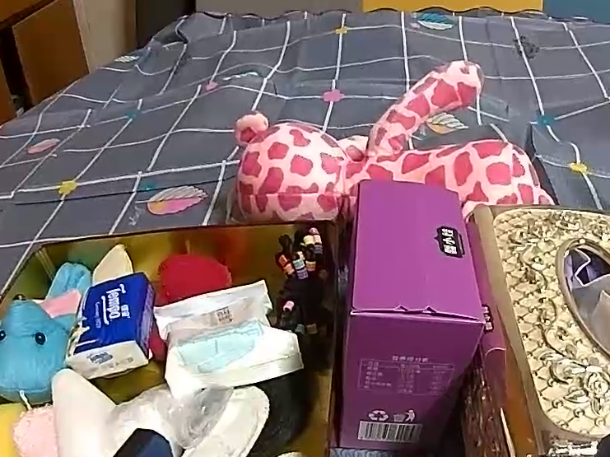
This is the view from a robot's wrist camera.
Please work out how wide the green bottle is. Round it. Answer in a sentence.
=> I don't see a green bottle.
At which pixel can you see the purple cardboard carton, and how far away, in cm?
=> column 412, row 317, 21 cm
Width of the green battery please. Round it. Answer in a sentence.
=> I can't answer that: there isn't a green battery in the photo.
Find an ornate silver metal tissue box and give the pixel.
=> column 601, row 358
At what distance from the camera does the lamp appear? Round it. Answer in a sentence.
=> There isn't a lamp in this view.
